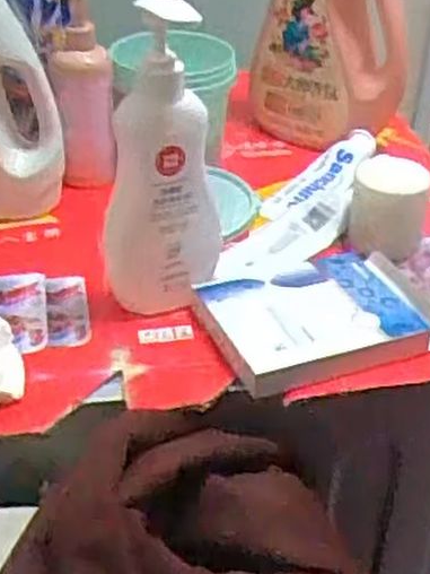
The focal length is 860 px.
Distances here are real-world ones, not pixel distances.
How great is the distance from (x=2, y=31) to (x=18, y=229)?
0.178 m

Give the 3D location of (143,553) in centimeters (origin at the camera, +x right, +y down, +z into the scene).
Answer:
(-4.2, 15.7, 51.4)

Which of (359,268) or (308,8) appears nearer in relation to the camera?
(359,268)

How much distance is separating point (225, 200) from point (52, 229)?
0.544 feet

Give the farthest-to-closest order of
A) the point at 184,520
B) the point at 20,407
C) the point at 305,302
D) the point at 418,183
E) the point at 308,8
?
the point at 308,8 > the point at 418,183 > the point at 305,302 > the point at 20,407 > the point at 184,520

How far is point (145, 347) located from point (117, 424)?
11.4 centimetres

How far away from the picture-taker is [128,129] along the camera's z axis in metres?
0.615

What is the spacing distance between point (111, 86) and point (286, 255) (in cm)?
24.1

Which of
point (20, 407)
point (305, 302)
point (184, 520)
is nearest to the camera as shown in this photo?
point (184, 520)

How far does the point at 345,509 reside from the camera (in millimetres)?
701

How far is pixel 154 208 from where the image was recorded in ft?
2.152

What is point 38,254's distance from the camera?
79.2cm

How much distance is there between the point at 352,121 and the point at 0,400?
52.9cm

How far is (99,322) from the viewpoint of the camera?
695 millimetres

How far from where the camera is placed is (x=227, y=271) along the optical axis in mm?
753

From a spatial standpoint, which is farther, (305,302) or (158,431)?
(305,302)

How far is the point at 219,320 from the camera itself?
660 mm

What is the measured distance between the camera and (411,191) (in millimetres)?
740

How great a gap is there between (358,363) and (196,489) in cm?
16.2

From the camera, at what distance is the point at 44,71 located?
774mm

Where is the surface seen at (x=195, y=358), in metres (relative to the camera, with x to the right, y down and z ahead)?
(-0.015, 0.055, 0.671)

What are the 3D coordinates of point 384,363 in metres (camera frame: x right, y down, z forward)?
(0.128, 0.057, 0.645)

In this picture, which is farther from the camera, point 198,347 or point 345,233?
point 345,233
